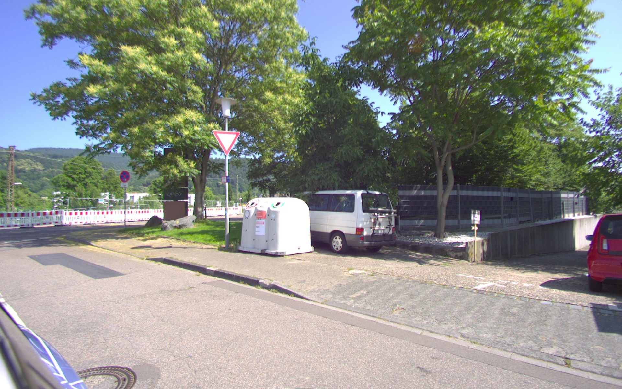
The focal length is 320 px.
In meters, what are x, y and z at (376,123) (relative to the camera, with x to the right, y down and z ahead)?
(2.17, -2.11, 10.00)

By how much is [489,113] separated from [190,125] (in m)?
11.4

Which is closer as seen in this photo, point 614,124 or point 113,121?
point 614,124

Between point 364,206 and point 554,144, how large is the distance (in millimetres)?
54014

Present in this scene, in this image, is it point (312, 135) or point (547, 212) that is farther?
point (547, 212)

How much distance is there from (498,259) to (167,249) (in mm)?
11869

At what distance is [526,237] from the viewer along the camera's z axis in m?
14.6

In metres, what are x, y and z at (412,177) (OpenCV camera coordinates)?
(5.78, -0.87, 17.62)

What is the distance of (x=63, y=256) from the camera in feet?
32.1

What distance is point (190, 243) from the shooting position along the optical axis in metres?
11.3

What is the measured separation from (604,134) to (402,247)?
701cm

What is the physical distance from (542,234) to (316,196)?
13.3 m

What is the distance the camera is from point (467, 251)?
10.5m

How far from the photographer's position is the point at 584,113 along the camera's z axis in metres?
9.27

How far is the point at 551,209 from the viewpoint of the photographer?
20.6 m

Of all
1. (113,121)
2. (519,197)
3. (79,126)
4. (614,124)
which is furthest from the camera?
(519,197)

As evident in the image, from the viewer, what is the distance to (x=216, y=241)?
11012mm

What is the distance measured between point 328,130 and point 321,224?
132 inches

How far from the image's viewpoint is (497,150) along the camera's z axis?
1889 cm

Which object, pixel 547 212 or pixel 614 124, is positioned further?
pixel 547 212

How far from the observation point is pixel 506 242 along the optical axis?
41.8ft

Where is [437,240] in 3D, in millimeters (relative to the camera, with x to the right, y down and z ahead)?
(4764, 1651, 11761)

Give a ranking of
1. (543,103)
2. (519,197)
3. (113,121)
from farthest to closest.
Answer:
(519,197), (113,121), (543,103)
